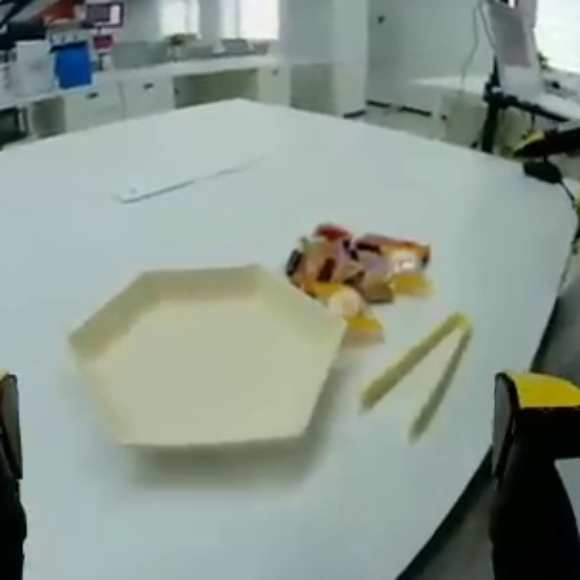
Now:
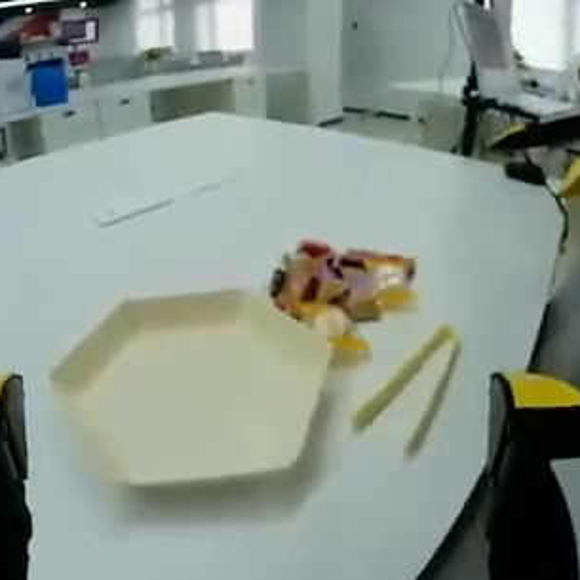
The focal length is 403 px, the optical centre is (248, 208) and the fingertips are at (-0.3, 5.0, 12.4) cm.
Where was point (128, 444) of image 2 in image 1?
[140, 407]
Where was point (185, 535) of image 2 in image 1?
[191, 499]
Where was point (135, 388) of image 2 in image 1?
[151, 355]
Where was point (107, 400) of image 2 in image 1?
[122, 365]
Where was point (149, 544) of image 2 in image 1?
[155, 507]
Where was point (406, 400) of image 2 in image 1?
[414, 381]
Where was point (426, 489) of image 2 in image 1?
[429, 470]
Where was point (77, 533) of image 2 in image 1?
[84, 493]
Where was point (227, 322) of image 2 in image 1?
[243, 297]
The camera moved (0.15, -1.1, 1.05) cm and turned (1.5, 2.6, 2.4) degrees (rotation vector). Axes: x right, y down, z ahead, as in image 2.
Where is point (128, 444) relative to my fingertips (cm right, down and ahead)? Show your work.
Same point in image 1: (140, 407)
Lens distortion: too large to triangulate
Depth: about 24.0 cm
Right of the camera: about -8.5 cm
Down from the camera: about 16.7 cm
From the fingertips = (right, down, depth) - fingertips = (-8.5, 16.7, 24.0) - (-0.3, 5.0, 12.4) = (-8.2, 11.7, 11.6) cm
Between the fingers? no
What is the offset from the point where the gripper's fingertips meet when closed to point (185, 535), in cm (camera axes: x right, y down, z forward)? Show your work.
Same point in image 1: (191, 499)
Lens distortion: too large to triangulate
Depth: about 18.1 cm
Right of the camera: about -3.8 cm
Down from the camera: about 19.8 cm
From the fingertips = (right, down, depth) - fingertips = (-3.8, 19.8, 18.1) - (-0.3, 5.0, 12.4) = (-3.5, 14.8, 5.7) cm
Between the fingers? no
